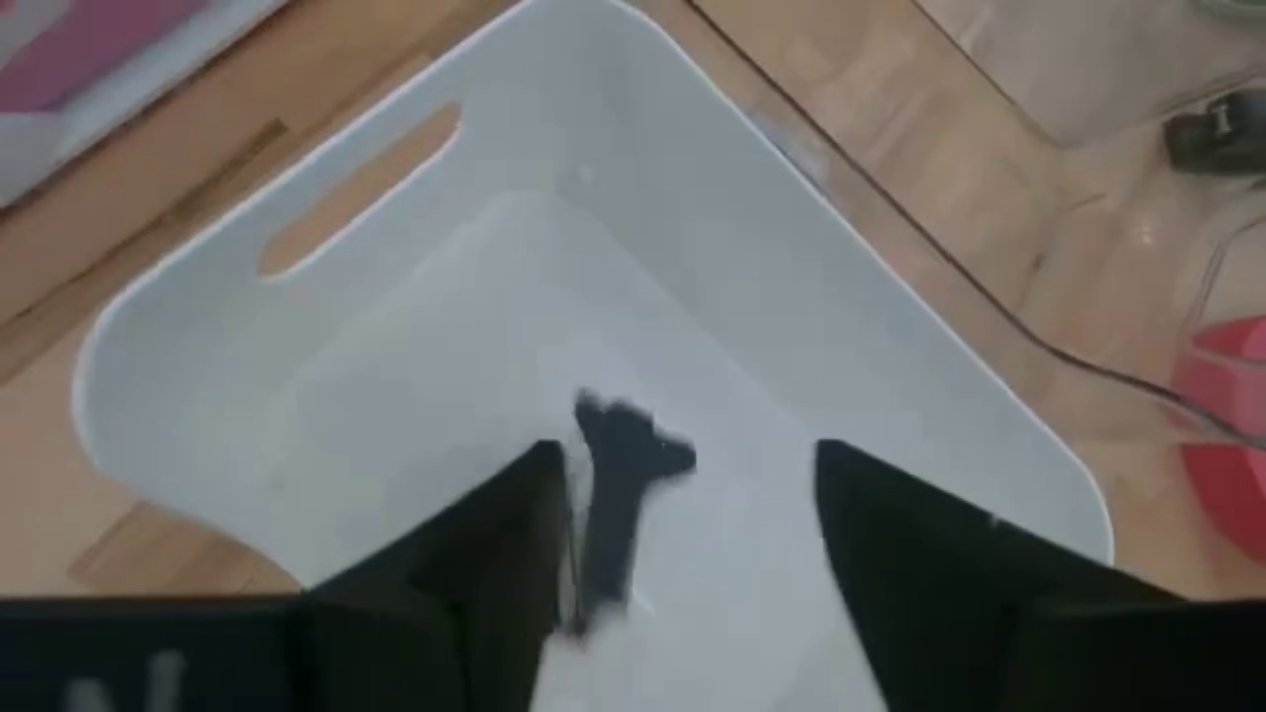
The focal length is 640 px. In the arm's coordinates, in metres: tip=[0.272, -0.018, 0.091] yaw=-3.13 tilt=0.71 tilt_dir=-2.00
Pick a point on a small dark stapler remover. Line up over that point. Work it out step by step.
Small dark stapler remover: at (622, 485)
Going straight down, the gripper lands at: (562, 505)
Gap right in the image: about 0.018 m
Gap up in the image: about 0.006 m
Image right, in the arm's axes = (cos(yaw), sin(yaw)) = (cos(-3.13), sin(-3.13)) = (-1.000, -0.012)
Image up, in the arm's axes = (-sin(yaw), cos(yaw)) = (0.012, -1.000)
Move = gap right * image right + gap up * image up = 0.018 * (-1.000, -0.012) + 0.006 * (0.012, -1.000) = (-0.018, -0.006) m
Goal = tip + move = (0.272, -0.018) + (-0.018, -0.006) = (0.254, -0.024) m
Distance to move = sqrt((-0.018)^2 + (-0.006)^2) = 0.019 m
Lined up before moving (within 0.02 m)? 0.019 < 0.02, so yes
